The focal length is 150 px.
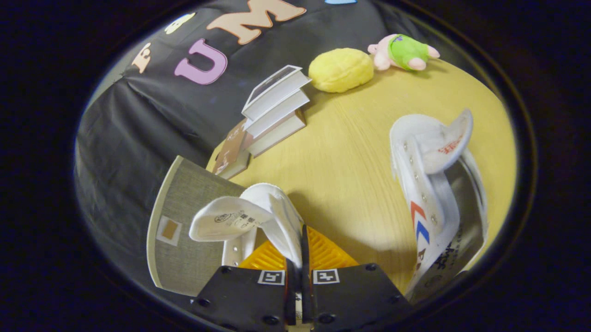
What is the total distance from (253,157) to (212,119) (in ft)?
2.111

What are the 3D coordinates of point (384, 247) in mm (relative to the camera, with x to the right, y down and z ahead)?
(89, 90, 121)

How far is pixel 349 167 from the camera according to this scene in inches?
7.97

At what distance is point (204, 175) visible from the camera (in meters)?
0.214

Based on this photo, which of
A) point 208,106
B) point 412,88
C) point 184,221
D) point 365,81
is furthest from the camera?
point 208,106

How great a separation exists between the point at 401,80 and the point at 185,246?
1.674ft

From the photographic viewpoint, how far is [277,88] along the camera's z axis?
268 millimetres

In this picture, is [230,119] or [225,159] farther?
[230,119]

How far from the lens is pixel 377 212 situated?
14.8 cm

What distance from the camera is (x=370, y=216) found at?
0.151m

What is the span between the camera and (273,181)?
288 mm

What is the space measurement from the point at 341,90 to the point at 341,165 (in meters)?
0.213

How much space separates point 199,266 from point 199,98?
0.921 m

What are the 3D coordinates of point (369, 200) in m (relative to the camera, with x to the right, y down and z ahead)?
(0.082, 0.039, 0.162)

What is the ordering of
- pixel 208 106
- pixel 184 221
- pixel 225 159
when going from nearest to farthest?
pixel 184 221 → pixel 225 159 → pixel 208 106

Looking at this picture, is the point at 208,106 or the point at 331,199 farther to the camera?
the point at 208,106

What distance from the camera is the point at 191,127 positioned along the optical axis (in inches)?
29.90

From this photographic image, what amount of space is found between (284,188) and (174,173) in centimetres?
18.6

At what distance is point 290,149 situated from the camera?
1.023 ft

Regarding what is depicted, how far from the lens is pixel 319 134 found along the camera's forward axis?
27.8 centimetres

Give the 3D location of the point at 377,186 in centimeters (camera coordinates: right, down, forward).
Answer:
(9.3, 2.1, 16.3)

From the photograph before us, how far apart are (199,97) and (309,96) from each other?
2.267 ft

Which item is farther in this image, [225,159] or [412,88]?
[225,159]
